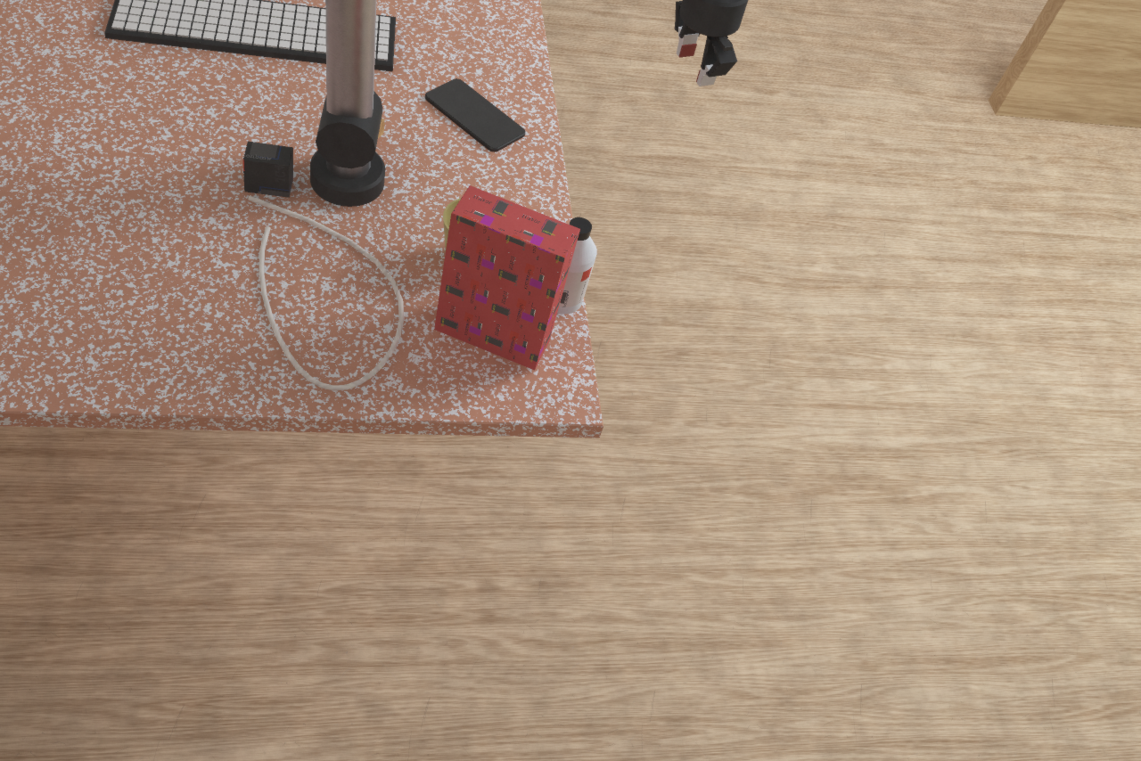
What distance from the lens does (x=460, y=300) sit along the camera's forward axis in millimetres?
1430

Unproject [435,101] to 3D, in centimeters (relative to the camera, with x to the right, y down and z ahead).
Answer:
(-21.2, -43.8, 175.9)

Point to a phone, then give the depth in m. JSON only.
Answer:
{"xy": [475, 115], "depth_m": 1.757}

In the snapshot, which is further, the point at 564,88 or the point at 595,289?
the point at 564,88

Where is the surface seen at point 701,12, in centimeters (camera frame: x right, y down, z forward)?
(15.9, -44.5, 135.8)

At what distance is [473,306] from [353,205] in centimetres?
29.1

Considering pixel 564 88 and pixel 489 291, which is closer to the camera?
pixel 489 291

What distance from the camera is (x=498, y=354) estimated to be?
1481 mm

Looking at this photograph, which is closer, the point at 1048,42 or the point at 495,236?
the point at 495,236

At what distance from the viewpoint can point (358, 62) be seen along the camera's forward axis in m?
1.428

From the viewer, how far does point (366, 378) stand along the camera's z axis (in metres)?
1.415

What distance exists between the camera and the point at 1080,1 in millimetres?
2829

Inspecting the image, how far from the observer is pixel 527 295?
1380mm

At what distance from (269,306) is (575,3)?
1.899 m

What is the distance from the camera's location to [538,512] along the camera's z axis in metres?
2.058

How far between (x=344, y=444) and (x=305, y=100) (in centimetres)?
65.0

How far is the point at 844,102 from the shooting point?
9.896 ft

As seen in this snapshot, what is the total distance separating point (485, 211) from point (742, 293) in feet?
4.145

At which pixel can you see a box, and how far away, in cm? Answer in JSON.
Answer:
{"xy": [504, 276], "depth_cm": 137.0}
